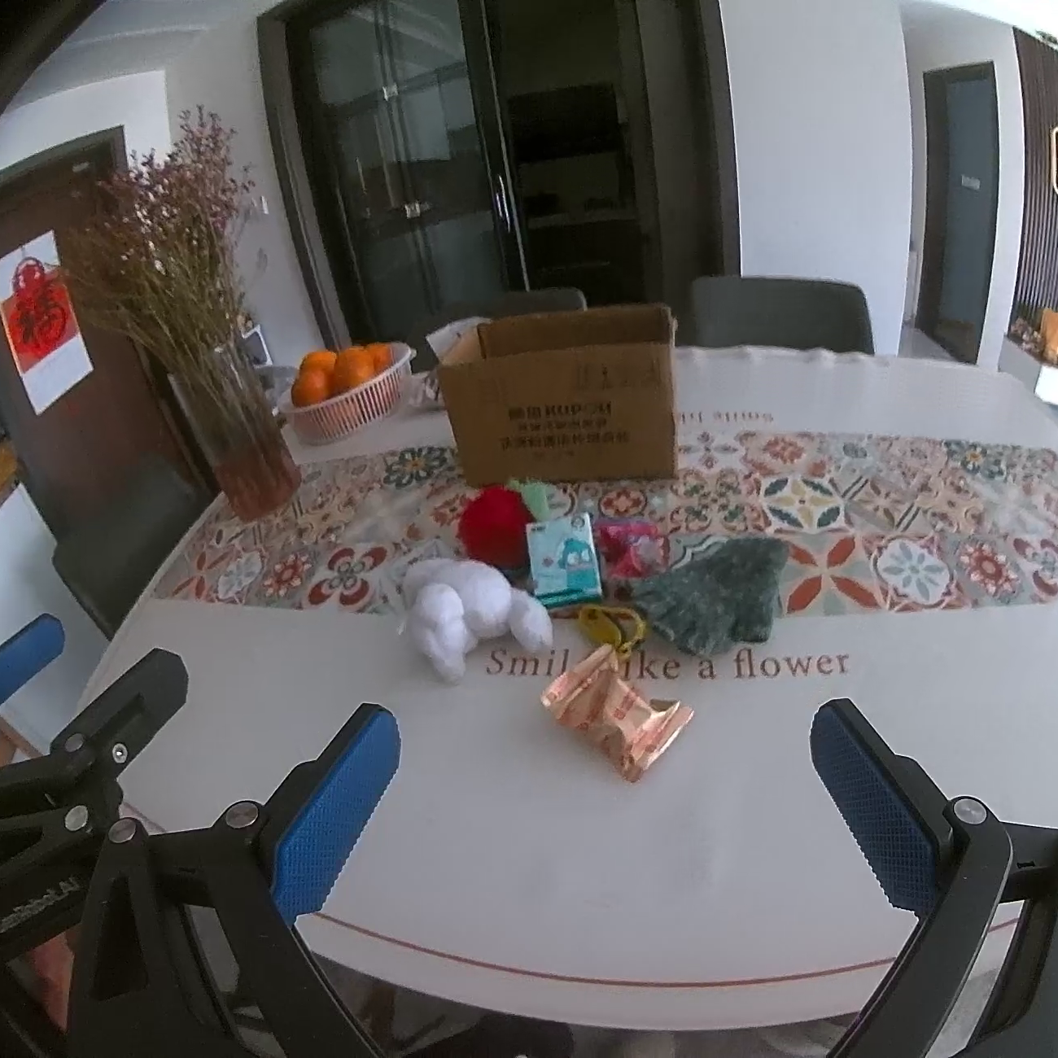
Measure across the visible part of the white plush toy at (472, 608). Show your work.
True size ≈ 8.9 cm
Edges: (410, 632), (520, 591)
Apparent size = sqrt((520 - 410)^2 + (632 - 591)^2) = 117 px
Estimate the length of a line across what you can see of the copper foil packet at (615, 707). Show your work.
True size ≈ 8.0 cm
Edges: (572, 670), (665, 750)
Apparent size = sqrt((665 - 572)^2 + (750 - 670)^2) = 123 px
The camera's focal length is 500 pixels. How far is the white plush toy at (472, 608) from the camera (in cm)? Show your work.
Depth = focal length * true size / apparent size = 500 * 8.9 / 117 = 38.0 cm
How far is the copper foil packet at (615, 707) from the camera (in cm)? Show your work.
Depth = focal length * true size / apparent size = 500 * 8.0 / 123 = 32.5 cm
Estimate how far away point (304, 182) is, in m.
1.206
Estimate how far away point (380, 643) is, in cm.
40.2
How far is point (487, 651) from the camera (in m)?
0.386
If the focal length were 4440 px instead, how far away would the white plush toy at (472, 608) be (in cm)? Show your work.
Depth = focal length * true size / apparent size = 4440 * 8.9 / 117 = 337.7 cm
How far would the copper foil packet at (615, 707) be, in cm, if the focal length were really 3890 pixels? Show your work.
Depth = focal length * true size / apparent size = 3890 * 8.0 / 123 = 253.0 cm
